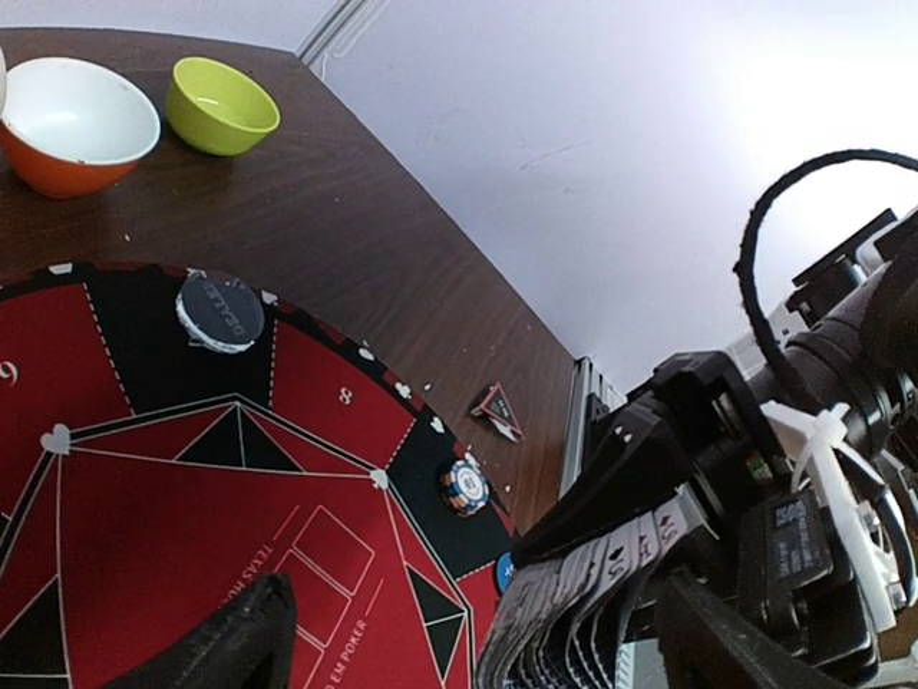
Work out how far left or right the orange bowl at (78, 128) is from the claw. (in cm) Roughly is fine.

28 to the left

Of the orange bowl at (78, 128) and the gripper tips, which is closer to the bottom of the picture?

the gripper tips

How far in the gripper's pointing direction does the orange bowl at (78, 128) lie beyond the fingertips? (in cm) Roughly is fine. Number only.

21

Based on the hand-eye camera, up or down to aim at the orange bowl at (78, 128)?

up

